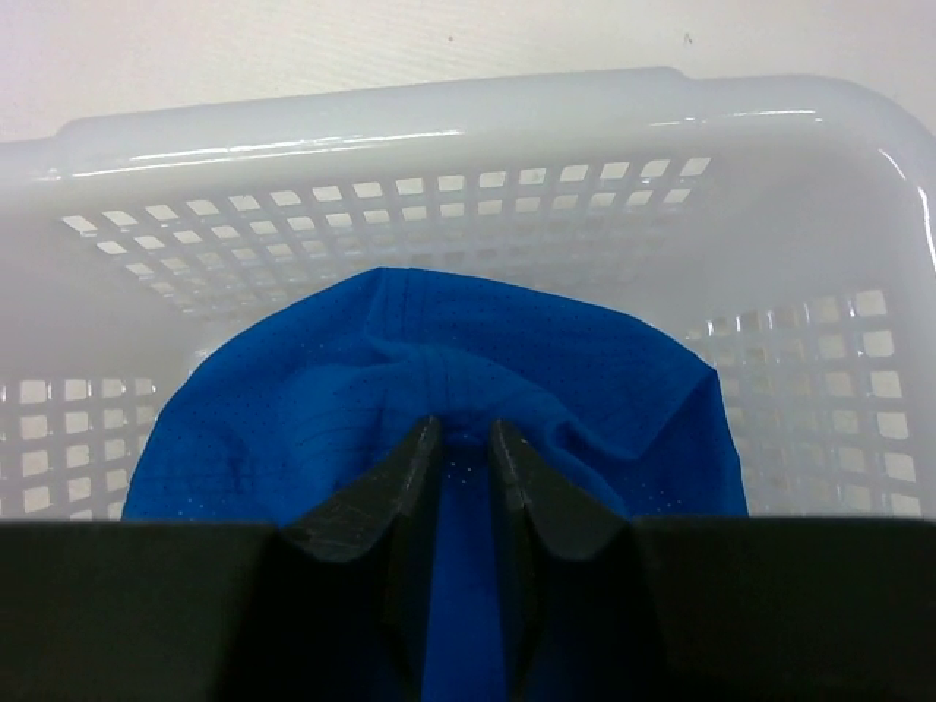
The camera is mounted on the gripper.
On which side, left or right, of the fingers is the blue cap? left
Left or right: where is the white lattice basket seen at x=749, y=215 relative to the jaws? right
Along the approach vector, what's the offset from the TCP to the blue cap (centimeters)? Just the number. 1.4
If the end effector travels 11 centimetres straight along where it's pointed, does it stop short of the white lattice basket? No
